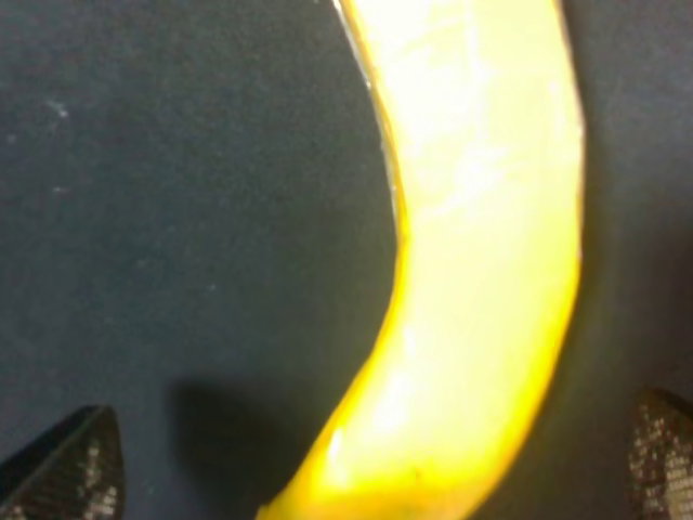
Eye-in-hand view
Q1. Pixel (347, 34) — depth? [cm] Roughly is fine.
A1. approx. 13 cm

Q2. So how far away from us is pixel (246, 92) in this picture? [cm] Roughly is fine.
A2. approx. 14 cm

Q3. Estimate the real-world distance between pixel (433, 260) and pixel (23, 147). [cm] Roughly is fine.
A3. approx. 9 cm

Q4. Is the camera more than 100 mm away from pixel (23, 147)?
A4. yep

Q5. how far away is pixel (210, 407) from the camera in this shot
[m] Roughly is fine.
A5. approx. 0.15 m

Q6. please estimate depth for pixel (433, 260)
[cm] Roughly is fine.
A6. approx. 12 cm

